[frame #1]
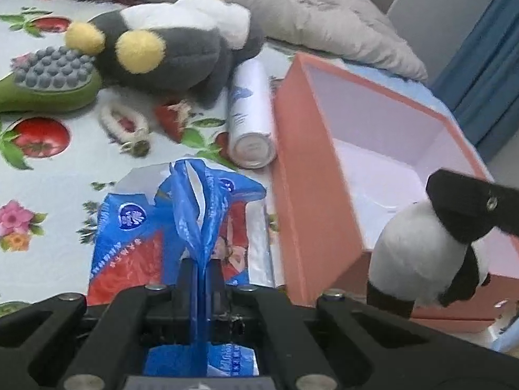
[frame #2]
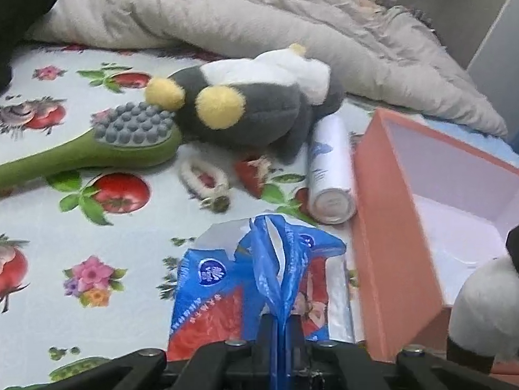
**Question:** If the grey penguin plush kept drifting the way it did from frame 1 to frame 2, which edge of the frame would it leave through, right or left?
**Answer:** right

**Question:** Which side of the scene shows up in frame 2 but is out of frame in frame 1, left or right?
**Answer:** left

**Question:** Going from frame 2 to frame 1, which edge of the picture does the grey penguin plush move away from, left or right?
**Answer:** right

